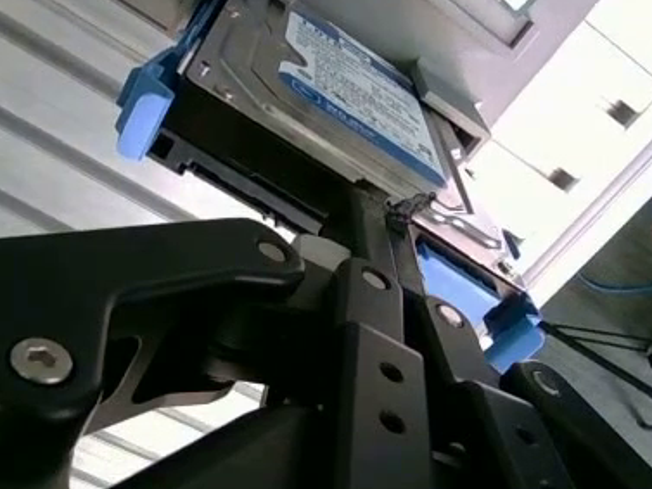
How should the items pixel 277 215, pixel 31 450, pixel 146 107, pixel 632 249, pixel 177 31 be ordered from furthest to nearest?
pixel 632 249 > pixel 177 31 > pixel 277 215 > pixel 146 107 > pixel 31 450

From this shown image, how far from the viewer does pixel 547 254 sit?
355 mm

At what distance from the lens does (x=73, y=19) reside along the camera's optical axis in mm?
293

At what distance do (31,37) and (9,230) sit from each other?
0.100 m

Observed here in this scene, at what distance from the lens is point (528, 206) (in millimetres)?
341

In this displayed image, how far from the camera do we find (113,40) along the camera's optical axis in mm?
298

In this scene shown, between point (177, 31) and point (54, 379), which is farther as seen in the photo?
point (177, 31)

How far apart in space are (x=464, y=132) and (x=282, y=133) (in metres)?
0.138

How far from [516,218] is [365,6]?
13.0cm

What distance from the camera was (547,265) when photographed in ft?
1.172

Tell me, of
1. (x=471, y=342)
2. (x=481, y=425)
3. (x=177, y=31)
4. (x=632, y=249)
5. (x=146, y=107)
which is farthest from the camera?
(x=632, y=249)

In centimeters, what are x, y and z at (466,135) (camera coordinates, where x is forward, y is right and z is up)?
(27.7, 5.6, 4.3)

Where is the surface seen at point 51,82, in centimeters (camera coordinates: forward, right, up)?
(30.5, -12.3, 7.2)

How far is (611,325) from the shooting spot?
4.619 ft

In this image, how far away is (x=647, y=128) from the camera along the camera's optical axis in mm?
321

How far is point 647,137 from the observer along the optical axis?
0.324 meters

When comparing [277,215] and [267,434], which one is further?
[277,215]

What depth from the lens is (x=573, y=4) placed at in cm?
28.6

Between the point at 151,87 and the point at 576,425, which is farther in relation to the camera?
the point at 151,87

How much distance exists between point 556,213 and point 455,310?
0.769 feet

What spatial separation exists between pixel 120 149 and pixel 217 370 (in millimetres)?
61

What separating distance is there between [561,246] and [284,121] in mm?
234

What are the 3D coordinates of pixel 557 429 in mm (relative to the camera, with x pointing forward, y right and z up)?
(105, 36, -29)
